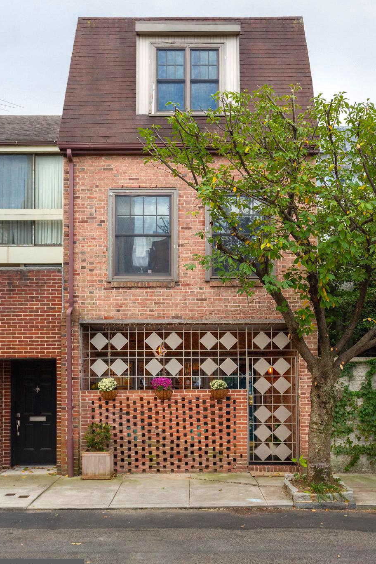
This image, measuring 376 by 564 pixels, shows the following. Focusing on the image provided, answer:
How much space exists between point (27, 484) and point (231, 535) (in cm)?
454

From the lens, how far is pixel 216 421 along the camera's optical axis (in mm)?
11130

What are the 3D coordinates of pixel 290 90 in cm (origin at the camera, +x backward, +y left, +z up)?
(-1167, -218, 408)

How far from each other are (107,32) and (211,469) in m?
9.68

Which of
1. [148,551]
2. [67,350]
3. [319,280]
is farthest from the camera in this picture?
[67,350]

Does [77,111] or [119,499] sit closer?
[119,499]

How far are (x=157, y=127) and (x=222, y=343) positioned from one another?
4571 millimetres

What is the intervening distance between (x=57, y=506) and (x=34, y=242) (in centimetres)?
555

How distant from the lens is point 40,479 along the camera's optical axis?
10665 mm

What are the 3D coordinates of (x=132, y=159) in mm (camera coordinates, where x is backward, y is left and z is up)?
(-11332, 1155, 2536)

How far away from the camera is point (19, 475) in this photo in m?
11.0

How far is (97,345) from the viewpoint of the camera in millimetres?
11435

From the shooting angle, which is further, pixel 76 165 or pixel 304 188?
pixel 76 165

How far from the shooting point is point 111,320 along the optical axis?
36.5 ft

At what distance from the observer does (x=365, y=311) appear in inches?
497

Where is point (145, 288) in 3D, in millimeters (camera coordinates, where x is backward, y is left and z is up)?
(-11188, 869, -138)

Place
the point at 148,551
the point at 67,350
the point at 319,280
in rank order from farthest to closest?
the point at 67,350 → the point at 319,280 → the point at 148,551

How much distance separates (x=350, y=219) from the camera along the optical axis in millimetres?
8200

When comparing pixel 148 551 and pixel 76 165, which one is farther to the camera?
pixel 76 165

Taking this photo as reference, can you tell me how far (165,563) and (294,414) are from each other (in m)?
5.39

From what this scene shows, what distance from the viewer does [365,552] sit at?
6962 millimetres

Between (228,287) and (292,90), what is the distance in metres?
4.15

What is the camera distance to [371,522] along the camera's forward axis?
816cm
